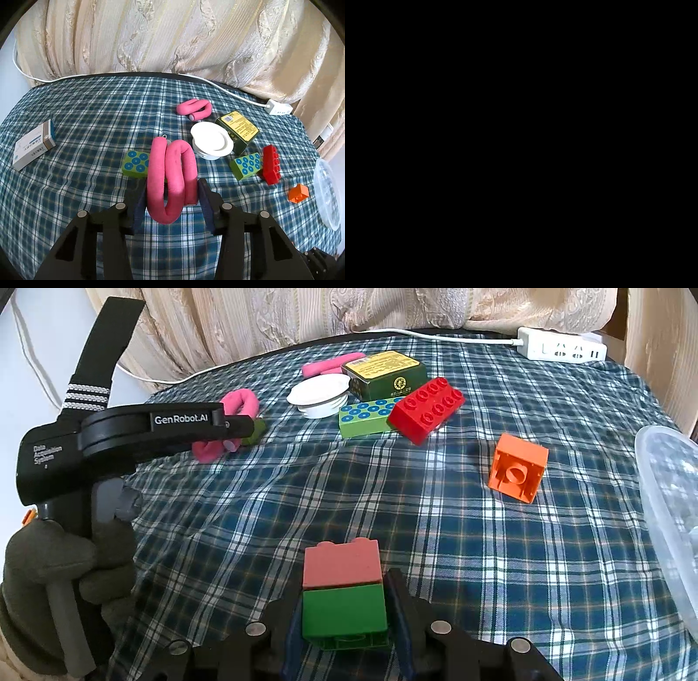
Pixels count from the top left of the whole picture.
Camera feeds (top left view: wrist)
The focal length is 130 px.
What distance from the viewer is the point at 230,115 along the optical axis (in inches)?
8.37

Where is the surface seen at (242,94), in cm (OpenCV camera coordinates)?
(22.4, -16.6, 36.9)

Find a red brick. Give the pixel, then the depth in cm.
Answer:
(272, 164), 15.6 cm

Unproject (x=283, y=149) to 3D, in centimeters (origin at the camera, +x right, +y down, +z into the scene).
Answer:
(25.9, 1.0, 23.1)

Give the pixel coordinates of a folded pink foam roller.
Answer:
[172,172]

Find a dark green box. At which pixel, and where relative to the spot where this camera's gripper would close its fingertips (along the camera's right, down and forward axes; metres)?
[239, 129], offset (0.106, -0.061, 0.062)

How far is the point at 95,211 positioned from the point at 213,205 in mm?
120

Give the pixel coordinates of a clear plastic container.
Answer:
[327,191]

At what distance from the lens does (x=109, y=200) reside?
123 mm

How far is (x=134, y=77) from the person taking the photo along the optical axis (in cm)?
32.9

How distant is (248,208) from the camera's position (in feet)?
0.437

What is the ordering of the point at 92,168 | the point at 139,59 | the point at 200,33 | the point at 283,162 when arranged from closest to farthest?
the point at 92,168 → the point at 283,162 → the point at 200,33 → the point at 139,59

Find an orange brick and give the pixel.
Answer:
[298,192]

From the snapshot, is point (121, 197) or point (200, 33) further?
point (200, 33)

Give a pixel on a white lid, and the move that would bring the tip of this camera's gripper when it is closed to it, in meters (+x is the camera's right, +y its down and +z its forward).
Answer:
[212,139], offset (0.056, -0.044, 0.054)

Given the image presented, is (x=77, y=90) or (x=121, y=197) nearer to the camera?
(x=121, y=197)

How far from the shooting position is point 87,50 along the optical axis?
0.268 metres

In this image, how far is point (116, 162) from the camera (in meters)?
0.157

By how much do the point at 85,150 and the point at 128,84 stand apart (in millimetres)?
215

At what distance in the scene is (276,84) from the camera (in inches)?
12.30

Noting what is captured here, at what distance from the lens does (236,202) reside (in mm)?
141

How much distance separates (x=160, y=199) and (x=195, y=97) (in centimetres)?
26.0

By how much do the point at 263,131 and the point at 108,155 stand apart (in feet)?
1.023
